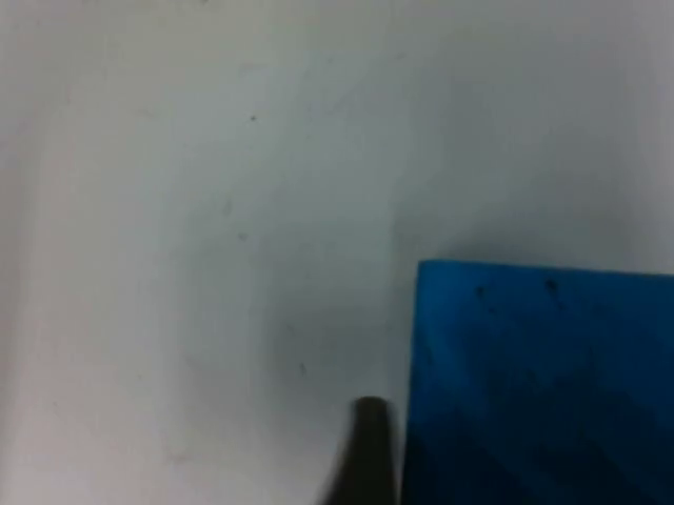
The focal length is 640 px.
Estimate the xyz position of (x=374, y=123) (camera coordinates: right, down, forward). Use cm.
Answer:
(1.0, -3.7, 16.2)

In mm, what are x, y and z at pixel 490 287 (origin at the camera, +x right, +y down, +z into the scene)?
(26, 3, 108)

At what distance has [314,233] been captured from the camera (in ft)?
0.53

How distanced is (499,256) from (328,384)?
5.3 centimetres

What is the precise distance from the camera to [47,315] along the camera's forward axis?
16.8 centimetres

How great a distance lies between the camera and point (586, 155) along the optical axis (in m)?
0.16

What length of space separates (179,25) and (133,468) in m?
0.12

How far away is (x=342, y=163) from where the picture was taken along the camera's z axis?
0.534 ft

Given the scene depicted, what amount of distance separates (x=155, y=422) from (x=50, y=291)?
0.04 m

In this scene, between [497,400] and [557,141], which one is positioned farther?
[557,141]

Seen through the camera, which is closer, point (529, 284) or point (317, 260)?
point (529, 284)

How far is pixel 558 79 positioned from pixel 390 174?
0.05 metres

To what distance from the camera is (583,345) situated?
0.10 m

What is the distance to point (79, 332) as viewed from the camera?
0.17m

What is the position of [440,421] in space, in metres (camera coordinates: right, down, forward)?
(0.017, 0.025, 0.107)

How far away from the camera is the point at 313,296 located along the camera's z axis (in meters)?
0.16

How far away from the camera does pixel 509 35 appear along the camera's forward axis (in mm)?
160

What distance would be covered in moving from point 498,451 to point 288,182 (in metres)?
0.09

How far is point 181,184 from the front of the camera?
166mm

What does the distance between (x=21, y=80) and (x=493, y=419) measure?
0.487 feet

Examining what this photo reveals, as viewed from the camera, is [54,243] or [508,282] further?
[54,243]
